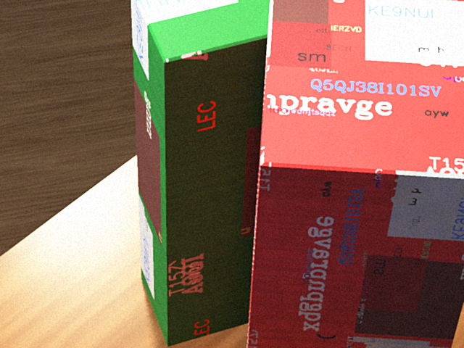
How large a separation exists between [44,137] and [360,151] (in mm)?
1905

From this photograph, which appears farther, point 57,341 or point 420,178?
point 57,341

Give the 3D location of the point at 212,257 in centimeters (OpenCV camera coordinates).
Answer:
(-0.8, 3.3, 57.9)

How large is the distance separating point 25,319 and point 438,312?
22.0cm

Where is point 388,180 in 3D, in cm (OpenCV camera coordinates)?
(4.4, 0.2, 41.8)

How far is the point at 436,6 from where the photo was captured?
17.96 inches

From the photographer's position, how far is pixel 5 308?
629 millimetres

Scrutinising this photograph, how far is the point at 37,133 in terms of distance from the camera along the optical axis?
2.30 m

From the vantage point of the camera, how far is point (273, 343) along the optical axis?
0.49m

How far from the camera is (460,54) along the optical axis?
0.44m

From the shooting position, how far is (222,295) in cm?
60.3

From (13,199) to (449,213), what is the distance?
6.014 feet

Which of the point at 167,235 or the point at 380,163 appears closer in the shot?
the point at 380,163

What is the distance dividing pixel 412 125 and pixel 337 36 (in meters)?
0.04

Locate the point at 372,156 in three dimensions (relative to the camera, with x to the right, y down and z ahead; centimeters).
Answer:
(4.0, -0.5, 41.9)

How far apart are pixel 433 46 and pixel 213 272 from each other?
0.17m

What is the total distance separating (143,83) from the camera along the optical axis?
0.52 m

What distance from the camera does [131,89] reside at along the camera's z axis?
7.749 feet

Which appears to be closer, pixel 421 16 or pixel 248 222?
pixel 421 16

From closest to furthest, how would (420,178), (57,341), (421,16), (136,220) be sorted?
(420,178), (421,16), (57,341), (136,220)

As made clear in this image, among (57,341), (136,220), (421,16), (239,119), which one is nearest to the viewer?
(421,16)

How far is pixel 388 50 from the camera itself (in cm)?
44.4

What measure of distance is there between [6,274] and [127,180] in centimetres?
7.3
